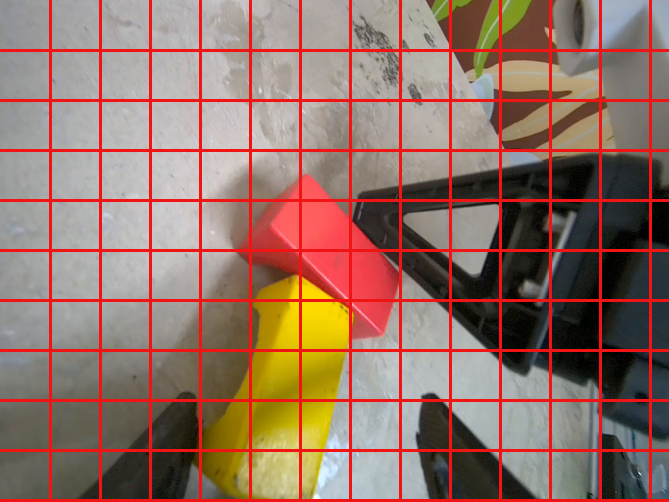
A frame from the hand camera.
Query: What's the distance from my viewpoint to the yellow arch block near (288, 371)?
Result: ~9.4 centimetres.
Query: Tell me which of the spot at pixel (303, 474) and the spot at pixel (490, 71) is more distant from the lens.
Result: The spot at pixel (490, 71).
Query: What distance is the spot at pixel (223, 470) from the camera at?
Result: ~8.0 centimetres.
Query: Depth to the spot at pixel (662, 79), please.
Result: ~10.3 centimetres.
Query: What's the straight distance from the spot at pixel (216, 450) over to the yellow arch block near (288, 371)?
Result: ~2.8 centimetres.
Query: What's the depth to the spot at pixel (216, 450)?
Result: ~8.7 centimetres.
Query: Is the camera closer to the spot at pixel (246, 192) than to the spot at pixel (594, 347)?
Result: No.
